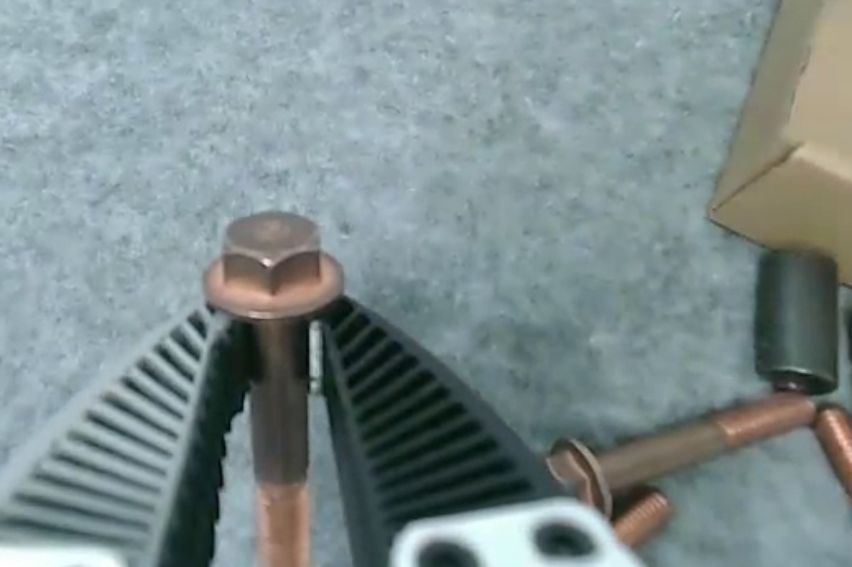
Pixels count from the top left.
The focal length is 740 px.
which is nearer, the sleeve or the copper bolt
Answer:
copper bolt
Q: distance between the sleeve located at column 798, row 319 and the copper bolt located at column 280, row 414? Measure in centimeters. Digits only.
Answer:
13.7
Estimate the actual length of the sleeve. Measure in centimeters. Digits only.
Answer:
3.7
